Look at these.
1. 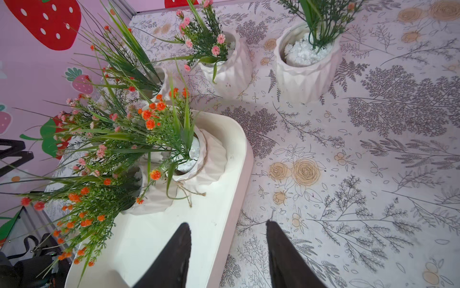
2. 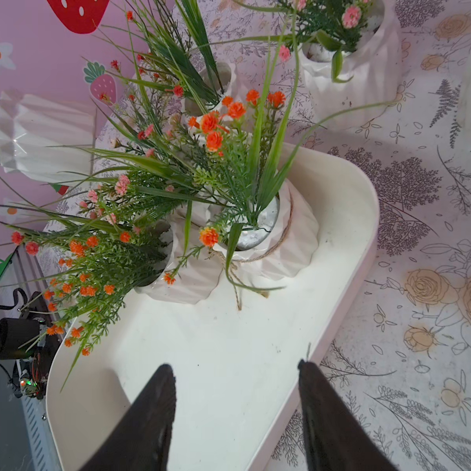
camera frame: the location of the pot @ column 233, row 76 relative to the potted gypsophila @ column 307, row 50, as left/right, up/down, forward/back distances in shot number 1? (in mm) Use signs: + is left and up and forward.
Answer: [107, -16, 54]
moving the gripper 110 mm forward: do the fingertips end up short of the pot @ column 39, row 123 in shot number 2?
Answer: Yes.
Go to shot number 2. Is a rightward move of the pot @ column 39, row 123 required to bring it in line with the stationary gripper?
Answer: Yes.
